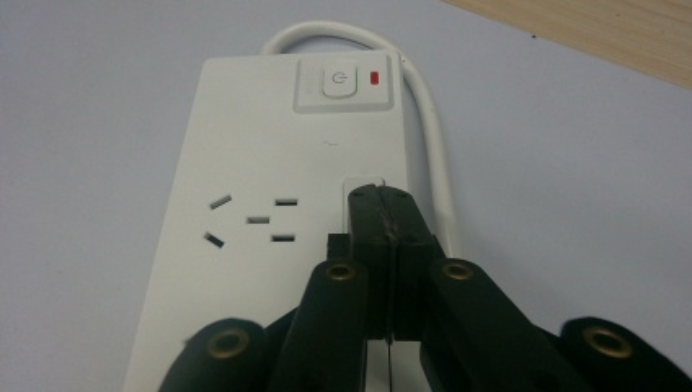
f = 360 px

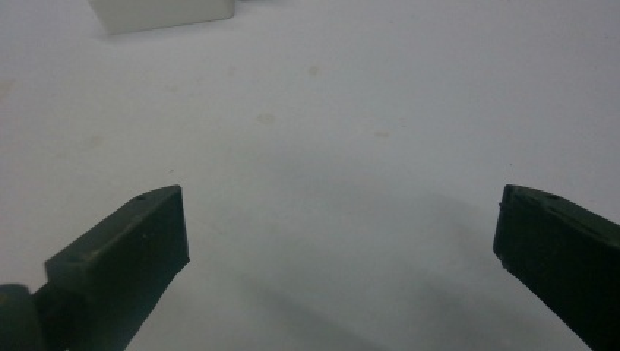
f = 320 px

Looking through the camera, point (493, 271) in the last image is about 0.11m away.
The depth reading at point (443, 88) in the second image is 0.17m.
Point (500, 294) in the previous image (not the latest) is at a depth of 0.06m.
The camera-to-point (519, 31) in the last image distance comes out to 0.19m.
